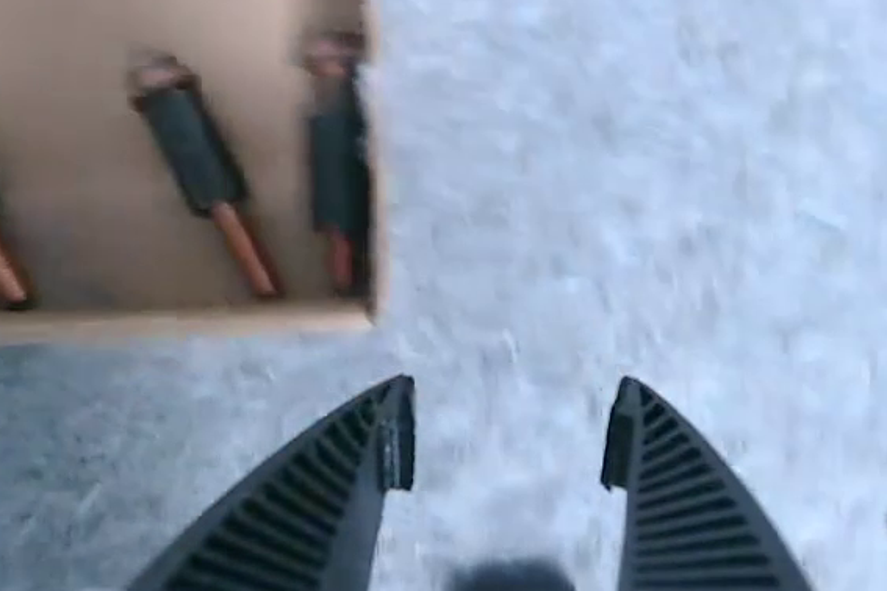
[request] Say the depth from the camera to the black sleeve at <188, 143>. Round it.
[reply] 20 centimetres, roughly.
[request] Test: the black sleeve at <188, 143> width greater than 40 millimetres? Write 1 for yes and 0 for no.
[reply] 0
